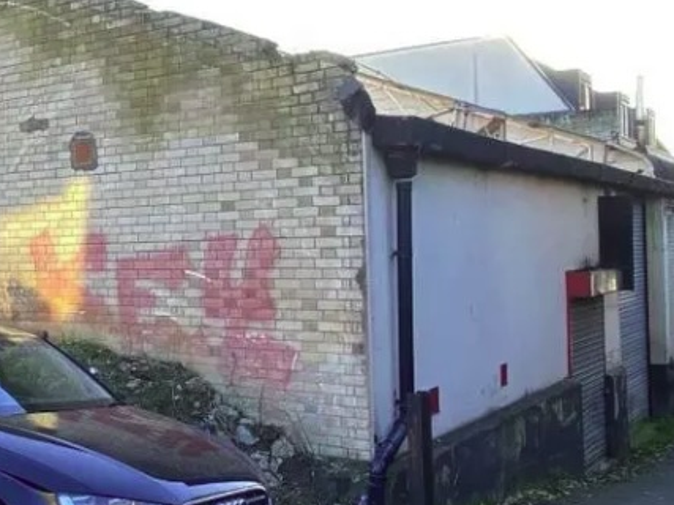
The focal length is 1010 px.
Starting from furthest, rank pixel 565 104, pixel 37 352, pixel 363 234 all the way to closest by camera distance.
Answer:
pixel 565 104 > pixel 363 234 > pixel 37 352

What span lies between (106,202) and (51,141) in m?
0.90

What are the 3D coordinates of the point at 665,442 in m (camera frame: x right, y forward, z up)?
(4.55, 15.09, -2.67)

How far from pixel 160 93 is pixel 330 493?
3.57m

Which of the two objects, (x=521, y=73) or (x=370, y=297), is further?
(x=521, y=73)

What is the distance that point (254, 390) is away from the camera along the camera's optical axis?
26.1 feet

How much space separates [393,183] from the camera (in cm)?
777

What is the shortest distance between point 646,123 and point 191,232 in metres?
22.7

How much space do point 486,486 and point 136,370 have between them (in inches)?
126

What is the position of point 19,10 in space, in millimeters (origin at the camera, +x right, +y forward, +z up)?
(-3037, 9385, 2331)

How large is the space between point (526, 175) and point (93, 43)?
444cm

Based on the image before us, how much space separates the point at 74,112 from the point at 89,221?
1.01m

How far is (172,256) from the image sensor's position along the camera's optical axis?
8422 millimetres

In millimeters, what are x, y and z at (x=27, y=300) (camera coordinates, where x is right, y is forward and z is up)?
(-2941, 9359, -461)

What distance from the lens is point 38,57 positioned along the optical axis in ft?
30.3

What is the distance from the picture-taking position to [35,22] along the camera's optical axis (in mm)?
9272

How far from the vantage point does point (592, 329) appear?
42.3ft

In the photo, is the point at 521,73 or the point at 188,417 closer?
the point at 188,417

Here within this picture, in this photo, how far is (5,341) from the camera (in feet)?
19.3

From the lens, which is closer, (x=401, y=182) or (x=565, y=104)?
(x=401, y=182)

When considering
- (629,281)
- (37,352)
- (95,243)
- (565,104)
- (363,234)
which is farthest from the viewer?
(565,104)

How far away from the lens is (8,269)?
9457 mm

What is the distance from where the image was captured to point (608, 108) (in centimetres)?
2385
